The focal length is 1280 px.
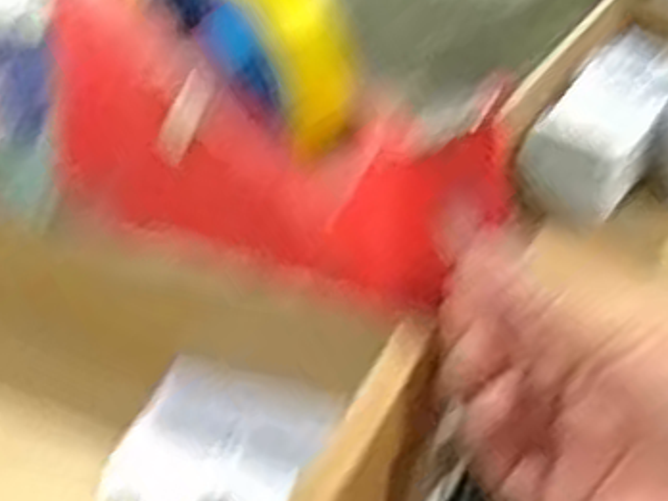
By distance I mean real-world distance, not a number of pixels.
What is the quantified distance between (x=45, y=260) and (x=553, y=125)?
1.277 ft

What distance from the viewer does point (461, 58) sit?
1.251 m

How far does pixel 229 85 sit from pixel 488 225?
0.336 feet

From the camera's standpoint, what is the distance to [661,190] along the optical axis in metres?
0.786

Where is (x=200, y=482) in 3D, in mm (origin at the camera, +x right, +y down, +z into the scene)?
(-40, 70, 385)

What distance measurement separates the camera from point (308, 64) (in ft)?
1.350

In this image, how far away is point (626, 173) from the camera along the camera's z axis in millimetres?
753

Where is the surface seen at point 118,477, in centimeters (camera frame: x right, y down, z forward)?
(-6.5, 6.8, 38.6)

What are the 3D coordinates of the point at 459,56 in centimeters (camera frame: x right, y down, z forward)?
(12.2, -18.8, 125.1)

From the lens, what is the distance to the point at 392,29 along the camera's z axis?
129.3cm

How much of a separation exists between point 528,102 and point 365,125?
377mm

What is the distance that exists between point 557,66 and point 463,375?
0.487 m

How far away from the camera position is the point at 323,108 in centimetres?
41.5

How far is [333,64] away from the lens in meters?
0.410

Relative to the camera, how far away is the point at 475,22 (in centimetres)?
123.1

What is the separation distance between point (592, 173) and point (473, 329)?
1.329 ft

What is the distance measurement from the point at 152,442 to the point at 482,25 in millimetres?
897

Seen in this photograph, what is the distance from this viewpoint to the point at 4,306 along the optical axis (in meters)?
0.444
